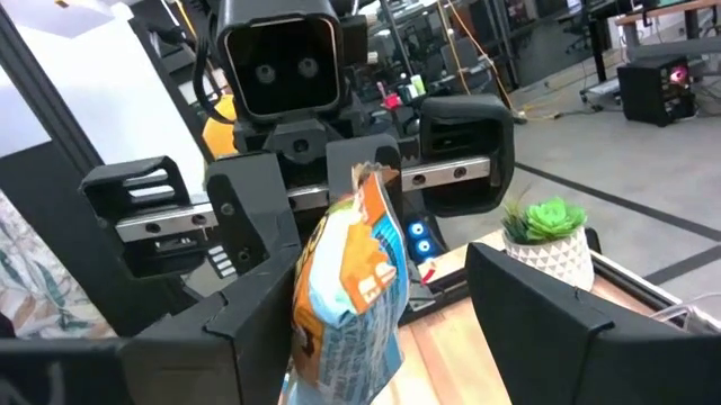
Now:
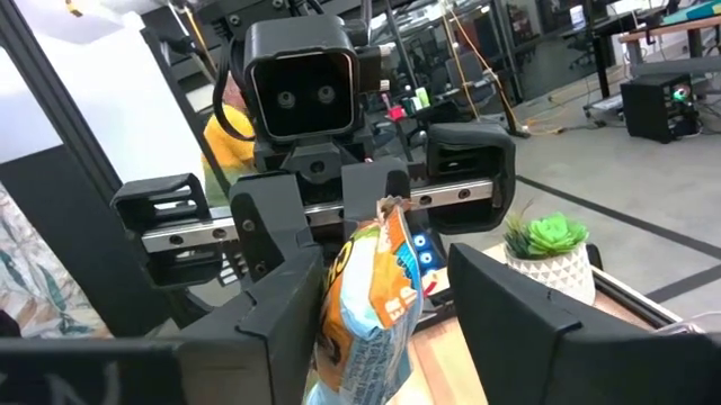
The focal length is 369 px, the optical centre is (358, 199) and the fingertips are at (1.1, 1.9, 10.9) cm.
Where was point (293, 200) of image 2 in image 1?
[274, 182]
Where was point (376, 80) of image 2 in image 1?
[363, 52]
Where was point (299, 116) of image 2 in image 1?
[279, 91]
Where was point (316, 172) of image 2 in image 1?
[299, 152]
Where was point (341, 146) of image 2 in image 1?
[327, 124]
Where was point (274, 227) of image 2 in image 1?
[253, 211]
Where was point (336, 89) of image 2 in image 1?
[319, 61]
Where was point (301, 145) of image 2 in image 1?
[283, 123]
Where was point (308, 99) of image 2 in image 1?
[289, 73]
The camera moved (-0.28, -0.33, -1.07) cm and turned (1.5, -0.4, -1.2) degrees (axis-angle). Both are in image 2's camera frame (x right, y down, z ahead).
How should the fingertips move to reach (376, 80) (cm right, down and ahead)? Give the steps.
Match in image 1: (363, 52)
Lens distortion: small
Corrected for the turn = (363, 52) rotated by (-1.5, 0.4, 1.2) degrees = (368, 63)
Shift in y = 63 - 80 = -17 px
Pixels from centre = 63 - 199 = -136 px
Depth = (focal length × move down - pixels from centre × move ahead) / shift = (369 × (-0.33) - (-136) × (-1.07)) / (-17) = (-121.77 - 145.52) / (-17) = -267.29 / (-17) = 15.7 cm
Right of the camera = (x - centre x) × depth / focal length = (376 - 358) × 15.7 / 369 = 0.8 cm
Down from the camera = (y - centre y) × depth / focal length = (80 - 199) × 15.7 / 369 = -5.1 cm
Offset = (right, down, depth) - fingertips = (0.8, -5.1, 15.7) - (1.1, 1.9, 10.9) = (-0.3, -7.0, 4.8) cm
Would closing now pinch that exact spot? no
